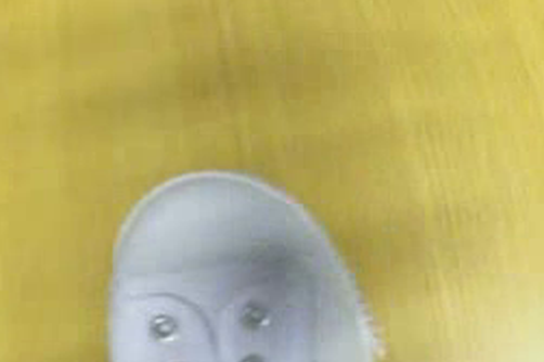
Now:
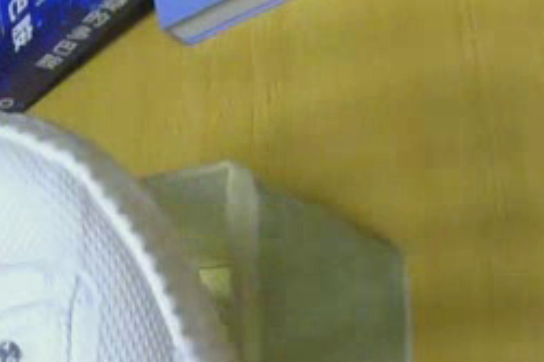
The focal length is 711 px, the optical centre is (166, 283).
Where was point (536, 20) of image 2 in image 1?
out of view
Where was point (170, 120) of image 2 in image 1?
out of view
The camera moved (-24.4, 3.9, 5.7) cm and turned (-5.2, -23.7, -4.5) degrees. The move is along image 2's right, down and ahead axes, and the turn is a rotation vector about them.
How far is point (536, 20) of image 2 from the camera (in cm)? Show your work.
Same point in image 1: out of view, so can't triangulate
Depth: about 32.9 cm
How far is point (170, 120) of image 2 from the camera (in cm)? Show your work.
Same point in image 1: out of view, so can't triangulate
Depth: about 49.2 cm
